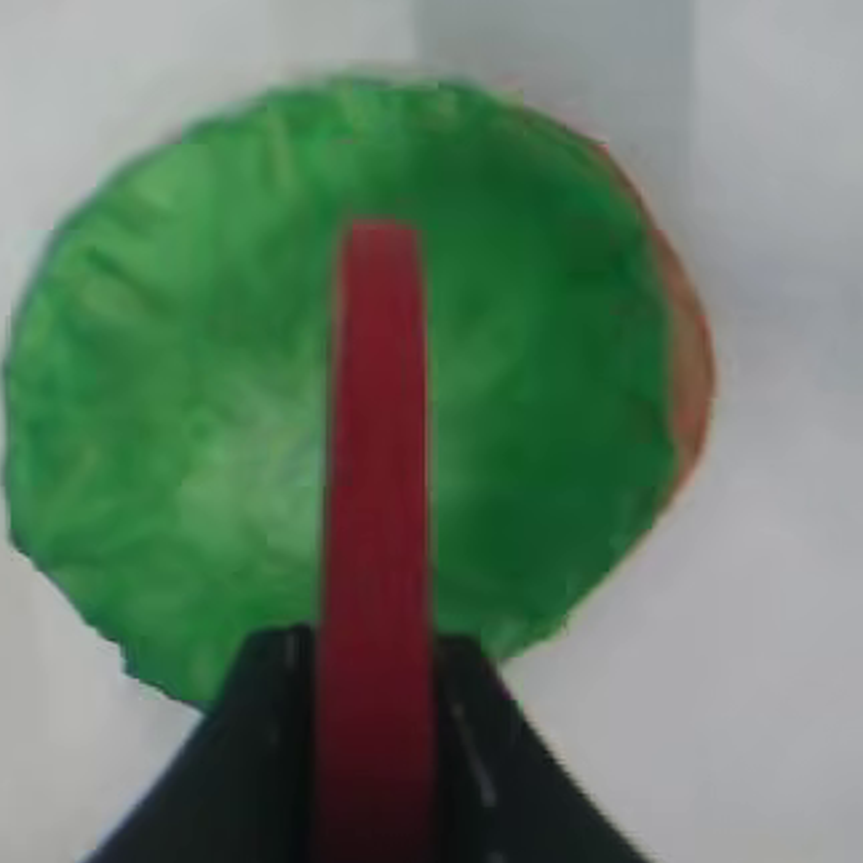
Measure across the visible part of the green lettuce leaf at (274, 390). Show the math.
Actual size ≈ 11.9 cm
Endpoints: (5, 436), (682, 322)
Apparent size = √((682 − 5)² + (436 − 322)²) = 687 px
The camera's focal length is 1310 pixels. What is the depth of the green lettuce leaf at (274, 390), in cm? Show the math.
Depth = focal length × actual size ÷ apparent size = 1310 × 11.9 ÷ 687 = 22.7 cm
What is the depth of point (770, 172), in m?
0.24
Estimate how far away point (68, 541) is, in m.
0.23
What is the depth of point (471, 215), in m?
0.22
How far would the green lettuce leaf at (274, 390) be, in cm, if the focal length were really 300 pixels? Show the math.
Depth = focal length × actual size ÷ apparent size = 300 × 11.9 ÷ 687 = 5.2 cm
